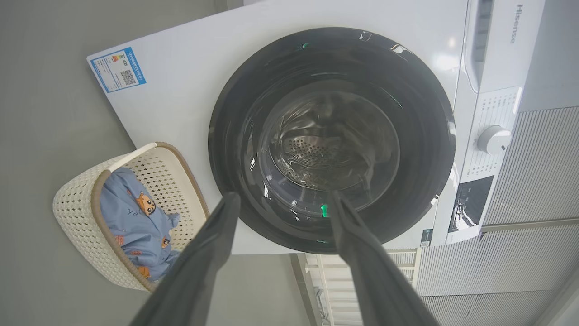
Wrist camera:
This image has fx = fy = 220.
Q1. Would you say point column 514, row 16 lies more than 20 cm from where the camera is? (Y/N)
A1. Y

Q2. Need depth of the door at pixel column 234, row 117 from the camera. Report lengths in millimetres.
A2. It's roughly 408 mm from the lens.

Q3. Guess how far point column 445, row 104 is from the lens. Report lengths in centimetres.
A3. Somewhere near 37.4 cm.

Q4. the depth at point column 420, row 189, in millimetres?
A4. It's about 454 mm away.

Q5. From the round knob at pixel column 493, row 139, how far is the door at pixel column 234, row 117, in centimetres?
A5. About 48.9 cm, straight-line.

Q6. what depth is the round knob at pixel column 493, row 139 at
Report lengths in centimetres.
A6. Roughly 41.7 cm from the viewpoint.

